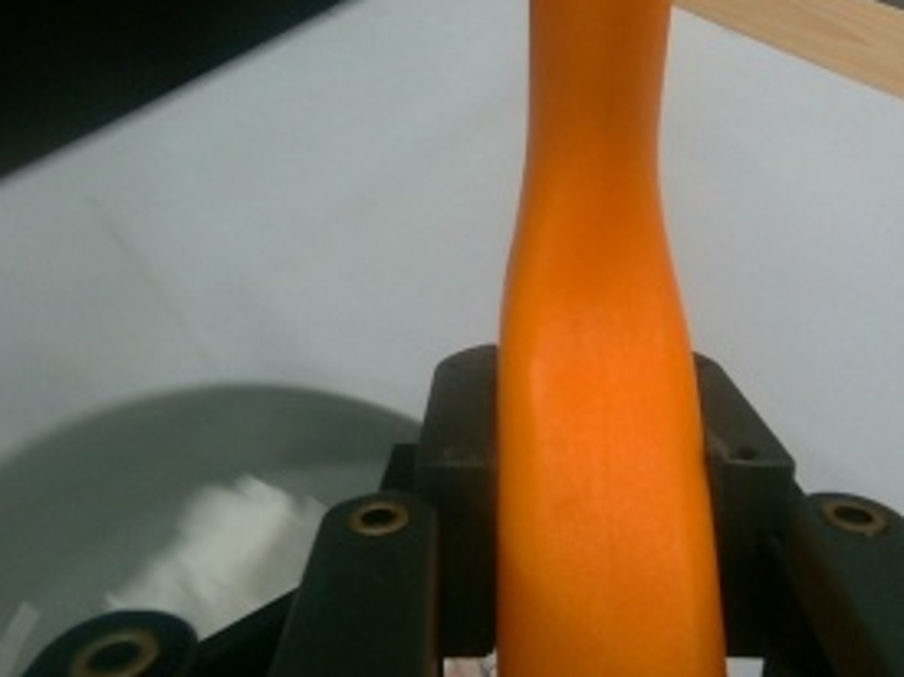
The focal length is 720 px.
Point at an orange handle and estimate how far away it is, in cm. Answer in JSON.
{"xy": [613, 668], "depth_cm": 6.6}
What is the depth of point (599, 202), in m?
0.093
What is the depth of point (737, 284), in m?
0.260
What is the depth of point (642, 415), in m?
0.079
